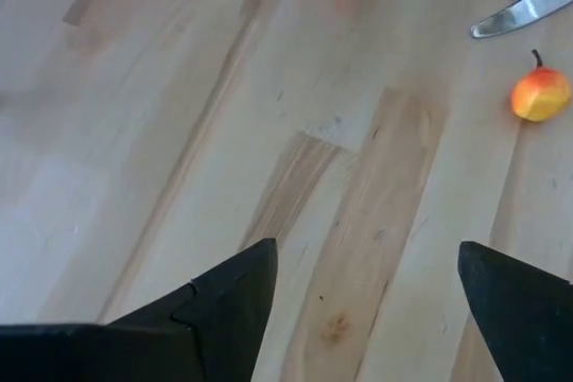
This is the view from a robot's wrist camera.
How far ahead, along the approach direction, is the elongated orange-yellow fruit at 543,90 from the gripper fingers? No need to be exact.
10 centimetres ahead.

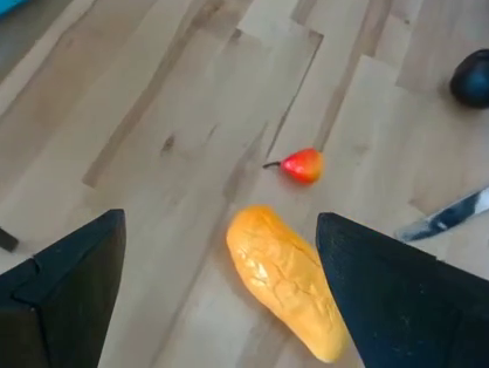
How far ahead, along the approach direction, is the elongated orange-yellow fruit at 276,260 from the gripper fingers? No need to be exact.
12 centimetres ahead.

